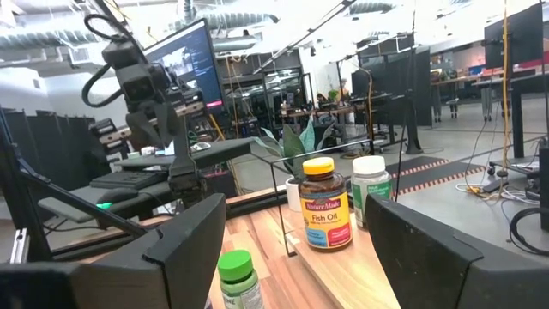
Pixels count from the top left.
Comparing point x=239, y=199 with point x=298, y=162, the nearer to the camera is point x=298, y=162.
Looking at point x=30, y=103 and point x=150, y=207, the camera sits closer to point x=150, y=207.
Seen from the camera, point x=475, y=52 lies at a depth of 4.177 metres.
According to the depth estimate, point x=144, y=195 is 0.913 metres from the camera.
